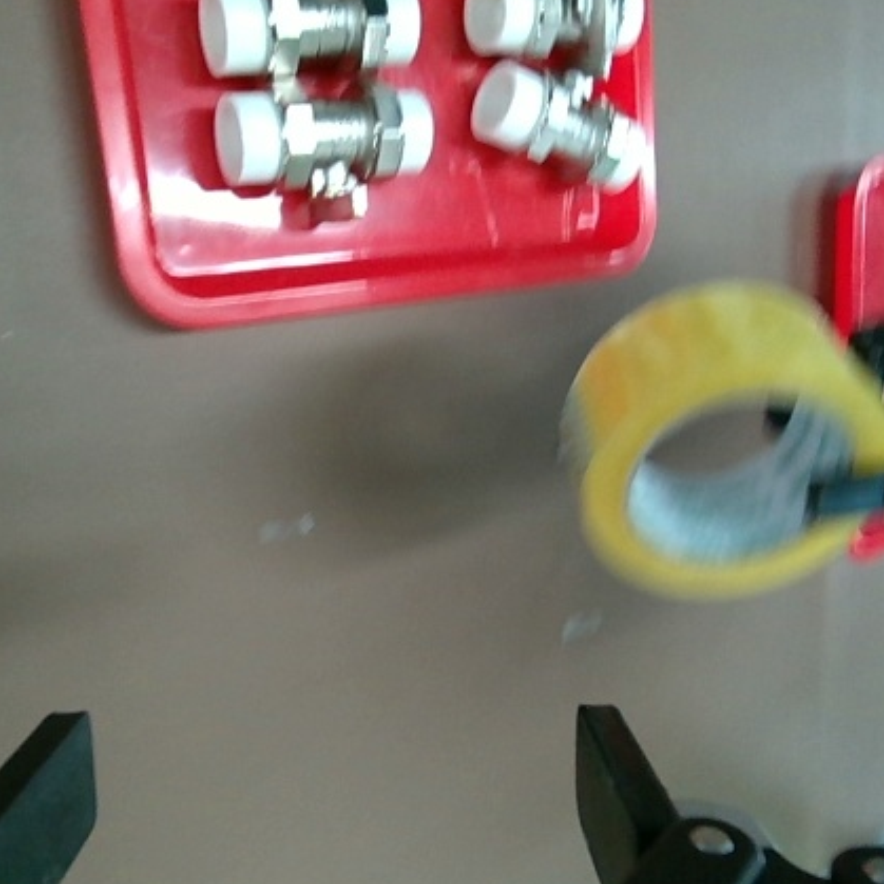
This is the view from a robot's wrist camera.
The span of the tape from edge to edge is 12 cm.
